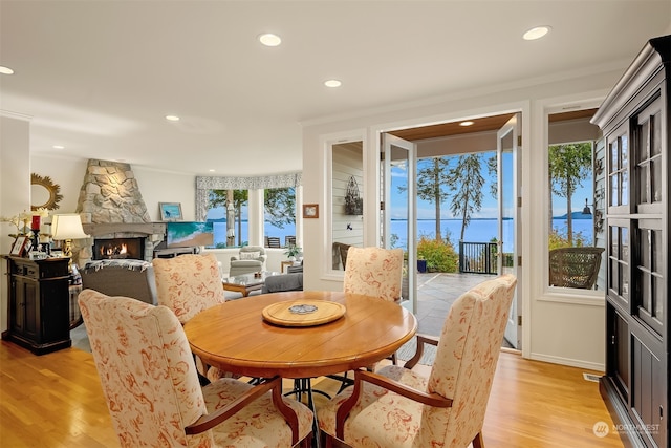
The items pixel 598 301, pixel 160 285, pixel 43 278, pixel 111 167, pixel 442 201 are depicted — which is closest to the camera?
pixel 160 285

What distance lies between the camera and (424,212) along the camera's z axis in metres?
9.95

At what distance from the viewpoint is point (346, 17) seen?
211 cm

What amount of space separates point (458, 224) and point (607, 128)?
7354 millimetres

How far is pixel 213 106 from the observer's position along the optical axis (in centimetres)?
375

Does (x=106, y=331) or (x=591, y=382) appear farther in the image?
(x=591, y=382)

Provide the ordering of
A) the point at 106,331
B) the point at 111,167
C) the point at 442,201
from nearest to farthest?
the point at 106,331
the point at 111,167
the point at 442,201

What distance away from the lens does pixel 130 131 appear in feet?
15.6

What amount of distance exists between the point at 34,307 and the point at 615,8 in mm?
5355

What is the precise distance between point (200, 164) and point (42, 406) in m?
5.66

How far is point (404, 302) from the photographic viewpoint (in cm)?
421

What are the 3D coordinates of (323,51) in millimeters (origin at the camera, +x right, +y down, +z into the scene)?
(-88, -1258, 2533)

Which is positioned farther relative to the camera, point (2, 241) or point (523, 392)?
point (2, 241)

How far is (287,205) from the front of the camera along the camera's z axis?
9328 mm

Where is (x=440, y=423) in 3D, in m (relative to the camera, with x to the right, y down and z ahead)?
(0.38, 0.72, 1.25)

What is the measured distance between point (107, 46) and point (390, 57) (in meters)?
2.03

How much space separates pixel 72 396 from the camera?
256 centimetres

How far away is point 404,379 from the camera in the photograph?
1757 millimetres

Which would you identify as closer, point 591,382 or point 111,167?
point 591,382

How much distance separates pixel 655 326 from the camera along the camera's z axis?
165 cm

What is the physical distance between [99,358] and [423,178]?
30.6ft

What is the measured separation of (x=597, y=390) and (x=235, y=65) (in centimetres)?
370

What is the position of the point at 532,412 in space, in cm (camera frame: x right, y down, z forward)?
(130, 125, 229)
